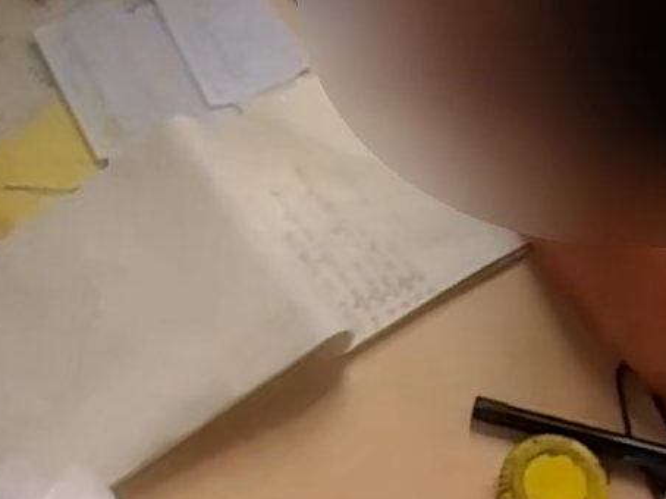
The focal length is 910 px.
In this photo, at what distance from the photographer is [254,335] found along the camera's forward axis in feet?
1.917

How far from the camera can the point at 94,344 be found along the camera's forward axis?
0.601 meters

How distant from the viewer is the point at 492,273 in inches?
25.57

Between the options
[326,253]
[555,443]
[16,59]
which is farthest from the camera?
[16,59]

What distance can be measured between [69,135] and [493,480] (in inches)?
16.15

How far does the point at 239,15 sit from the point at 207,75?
0.250 feet

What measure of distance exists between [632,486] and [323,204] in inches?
11.16

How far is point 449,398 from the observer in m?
0.599

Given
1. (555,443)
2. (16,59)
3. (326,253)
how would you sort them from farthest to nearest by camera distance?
(16,59), (326,253), (555,443)

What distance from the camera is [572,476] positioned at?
558 millimetres

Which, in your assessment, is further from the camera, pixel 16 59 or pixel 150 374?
pixel 16 59

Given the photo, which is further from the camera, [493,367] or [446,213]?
[446,213]

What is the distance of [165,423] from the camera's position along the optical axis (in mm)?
573

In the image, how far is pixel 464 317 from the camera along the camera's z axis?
0.629 meters

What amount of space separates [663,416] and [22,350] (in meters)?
0.427

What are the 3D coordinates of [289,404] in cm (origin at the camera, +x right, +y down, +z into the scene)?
(-2.9, 10.3, 60.8)

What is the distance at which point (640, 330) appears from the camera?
0.591 meters

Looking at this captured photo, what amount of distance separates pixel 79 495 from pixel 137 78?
50.5 centimetres

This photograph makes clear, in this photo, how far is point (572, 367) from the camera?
616 millimetres

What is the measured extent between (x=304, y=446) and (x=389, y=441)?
0.181 ft

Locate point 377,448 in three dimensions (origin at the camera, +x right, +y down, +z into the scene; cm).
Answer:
(2.9, 12.8, 59.0)

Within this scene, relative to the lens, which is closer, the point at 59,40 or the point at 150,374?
the point at 150,374

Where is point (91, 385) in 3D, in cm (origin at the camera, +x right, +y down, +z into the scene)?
(-15.7, 8.8, 58.8)
